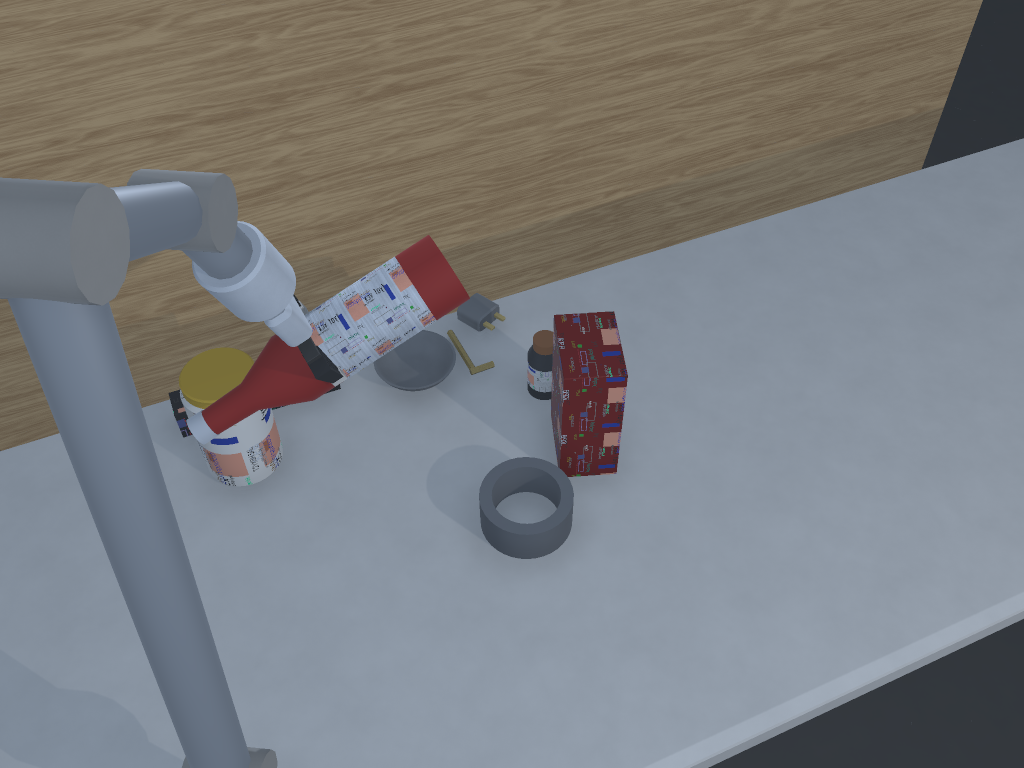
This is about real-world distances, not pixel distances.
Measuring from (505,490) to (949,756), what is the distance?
47.39 inches

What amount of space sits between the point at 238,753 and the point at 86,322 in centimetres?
41.0

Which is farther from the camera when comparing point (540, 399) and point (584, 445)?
point (540, 399)

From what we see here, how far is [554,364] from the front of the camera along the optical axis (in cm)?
110.9

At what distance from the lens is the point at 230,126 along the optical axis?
4.530 ft

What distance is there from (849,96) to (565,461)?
3.734ft

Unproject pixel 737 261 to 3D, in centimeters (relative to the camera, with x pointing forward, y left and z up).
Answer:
(139.4, -32.2, 17.5)

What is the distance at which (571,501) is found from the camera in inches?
41.70

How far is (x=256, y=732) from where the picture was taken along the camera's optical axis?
3.084ft

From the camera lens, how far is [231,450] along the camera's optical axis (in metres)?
1.080

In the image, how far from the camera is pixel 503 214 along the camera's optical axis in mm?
1706

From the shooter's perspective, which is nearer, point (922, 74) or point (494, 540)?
point (494, 540)

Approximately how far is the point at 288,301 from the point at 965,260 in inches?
39.90

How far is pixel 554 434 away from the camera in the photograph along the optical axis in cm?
116.9

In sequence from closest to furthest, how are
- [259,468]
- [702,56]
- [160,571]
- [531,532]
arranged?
[160,571], [531,532], [259,468], [702,56]

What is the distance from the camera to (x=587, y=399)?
40.91 inches

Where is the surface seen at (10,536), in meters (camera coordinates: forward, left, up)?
(1.093, 0.562, -0.171)
